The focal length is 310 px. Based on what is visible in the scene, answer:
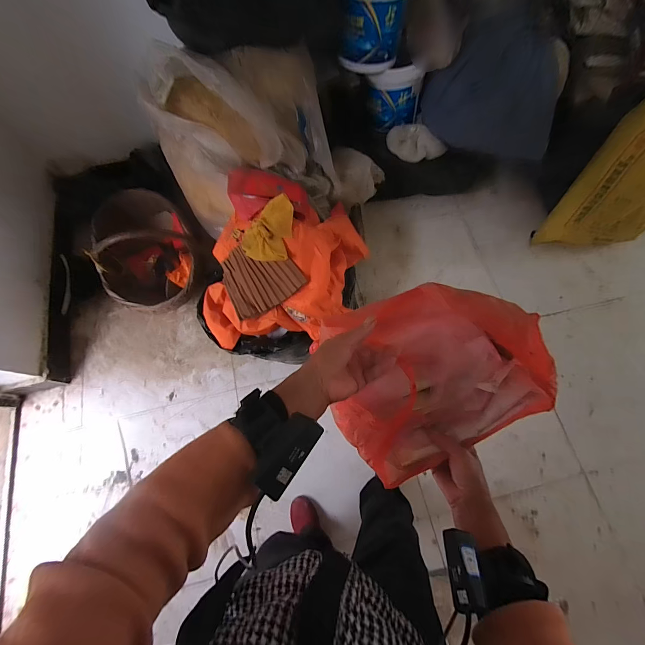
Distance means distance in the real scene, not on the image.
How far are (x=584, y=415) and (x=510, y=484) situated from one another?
0.381m

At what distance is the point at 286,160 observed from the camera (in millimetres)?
995

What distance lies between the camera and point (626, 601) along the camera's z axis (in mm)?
957

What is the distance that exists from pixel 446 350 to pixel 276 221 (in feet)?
2.170

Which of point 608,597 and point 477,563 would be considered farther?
point 608,597

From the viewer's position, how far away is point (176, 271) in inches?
47.04

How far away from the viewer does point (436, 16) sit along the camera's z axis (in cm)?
97.7

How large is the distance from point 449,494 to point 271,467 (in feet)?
0.979

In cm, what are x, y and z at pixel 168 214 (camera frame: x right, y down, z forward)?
(-63.0, -44.3, 125.5)

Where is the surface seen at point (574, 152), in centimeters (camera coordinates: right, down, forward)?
(99.1, -67.0, 120.8)

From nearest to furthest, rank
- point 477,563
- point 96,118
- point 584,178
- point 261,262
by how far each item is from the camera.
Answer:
point 477,563 → point 261,262 → point 584,178 → point 96,118

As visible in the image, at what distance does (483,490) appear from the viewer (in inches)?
15.68

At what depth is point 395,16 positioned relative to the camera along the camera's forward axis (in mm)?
945

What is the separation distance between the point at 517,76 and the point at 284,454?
1.373 meters

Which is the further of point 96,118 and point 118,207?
point 96,118

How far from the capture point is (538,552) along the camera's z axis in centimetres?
98.7

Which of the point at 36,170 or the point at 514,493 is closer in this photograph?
the point at 514,493

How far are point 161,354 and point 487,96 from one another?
4.970 ft

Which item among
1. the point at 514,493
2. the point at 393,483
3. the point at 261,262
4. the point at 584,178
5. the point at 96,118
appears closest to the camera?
the point at 393,483

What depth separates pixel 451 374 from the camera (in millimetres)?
461

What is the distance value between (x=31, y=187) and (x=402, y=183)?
1487 mm

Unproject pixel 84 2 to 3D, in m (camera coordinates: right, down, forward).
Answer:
(-1.008, -1.355, 1.298)

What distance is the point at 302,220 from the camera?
39.91 inches
